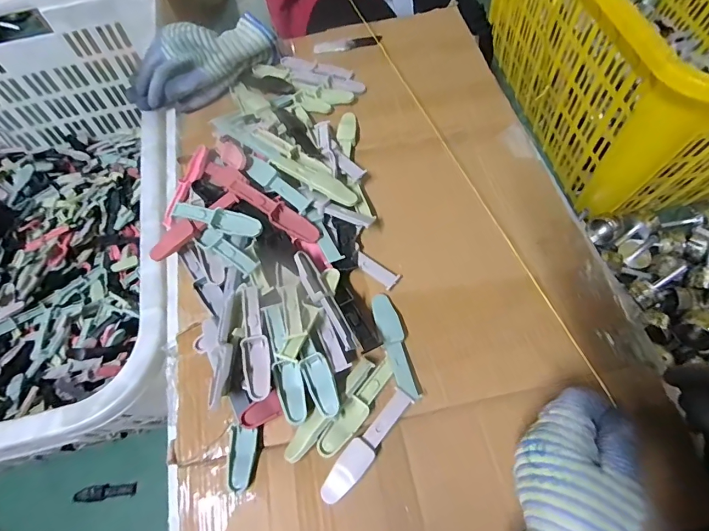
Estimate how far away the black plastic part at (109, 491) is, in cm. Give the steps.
Endpoints: (72, 496), (137, 487)
Real size ≈ 11.4 cm
Size in pixels = √((137 − 72)² + (496 − 487)²) = 66 px
Focal length ≈ 390 px
Depth = focal length × real size ÷ size in pixels = 390 × 11.4 ÷ 66 = 67.4 cm
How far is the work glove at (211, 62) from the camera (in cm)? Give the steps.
Endpoints: (131, 77), (276, 57)
Real size ≈ 19.6 cm
Size in pixels = √((276 − 131)² + (77 − 57)²) = 146 px
Depth = focal length × real size ÷ size in pixels = 390 × 19.6 ÷ 146 = 52.4 cm
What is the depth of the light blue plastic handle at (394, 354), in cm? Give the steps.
Endpoints: (379, 294), (415, 400)
Real size ≈ 10.6 cm
Size in pixels = √((415 − 379)² + (400 − 294)²) = 112 px
Depth = focal length × real size ÷ size in pixels = 390 × 10.6 ÷ 112 = 36.9 cm
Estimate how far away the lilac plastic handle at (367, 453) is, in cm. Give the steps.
Endpoints: (406, 393), (324, 502)
Real size ≈ 11.4 cm
Size in pixels = √((406 − 324)² + (502 − 393)²) = 136 px
Depth = focal length × real size ÷ size in pixels = 390 × 11.4 ÷ 136 = 32.7 cm
